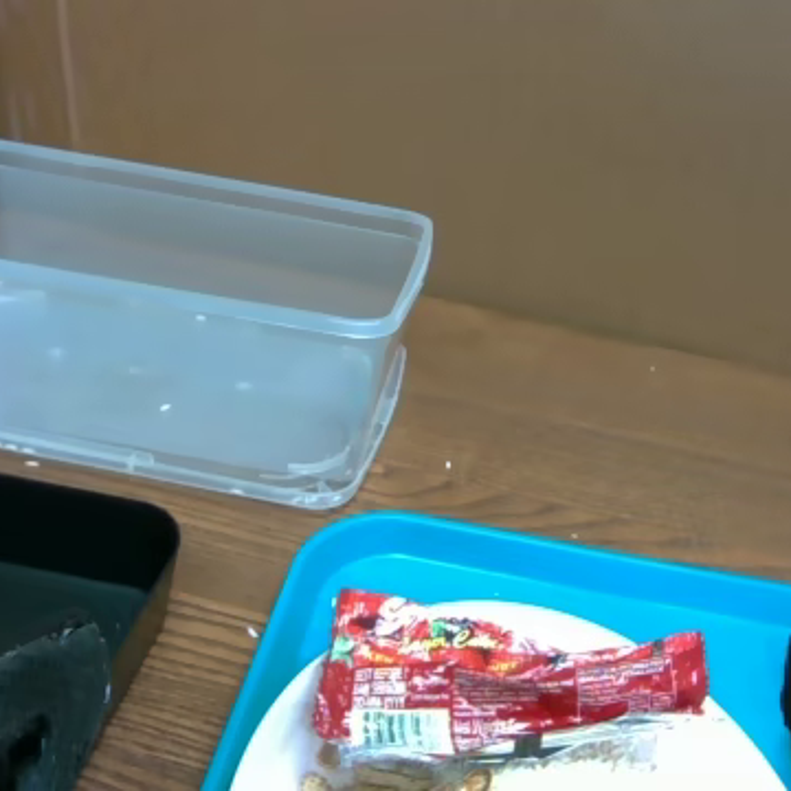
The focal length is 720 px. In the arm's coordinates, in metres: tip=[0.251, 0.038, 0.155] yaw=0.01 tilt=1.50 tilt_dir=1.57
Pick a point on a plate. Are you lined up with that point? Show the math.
Plate: pixel (706, 754)
Going straight down, the gripper lands: below the picture
Offset right in the picture ≈ 0.120 m
Offset up in the picture ≈ 0.092 m
Picture right, in the arm's axes = (cos(yaw), sin(yaw)) = (cos(0.01), sin(0.01)) = (1.000, 0.010)
Picture up, in the arm's axes = (-sin(yaw), cos(yaw)) = (-0.010, 1.000)
Move = offset right × picture right + offset up × picture up = 0.120 × (1.000, 0.010) + 0.092 × (-0.010, 1.000) = (0.119, 0.093) m
Goal = tip + move = (0.251, 0.038) + (0.119, 0.093) = (0.370, 0.131) m
Distance to move = √(0.119² + 0.093²) = 0.151 m
Lined up (within 0.02 m)? 0.151 ≥ 0.02, so no
